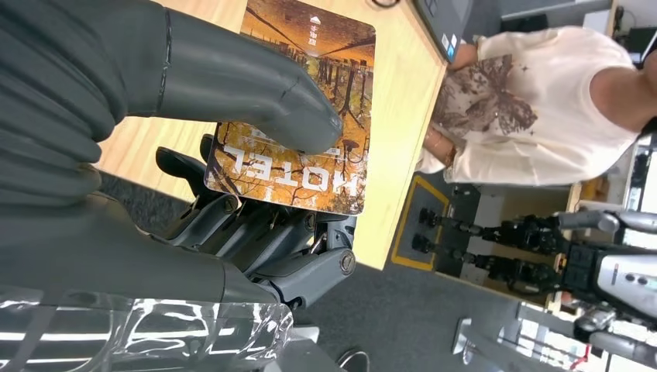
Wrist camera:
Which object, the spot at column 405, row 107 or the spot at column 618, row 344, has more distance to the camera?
The spot at column 618, row 344
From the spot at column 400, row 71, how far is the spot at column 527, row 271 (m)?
Roughly 1.8 m
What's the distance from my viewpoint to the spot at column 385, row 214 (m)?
Roughly 0.5 m
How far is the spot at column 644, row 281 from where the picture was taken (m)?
Roughly 1.5 m
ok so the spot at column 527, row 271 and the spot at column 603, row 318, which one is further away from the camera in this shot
The spot at column 527, row 271
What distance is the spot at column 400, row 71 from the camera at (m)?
Roughly 0.5 m
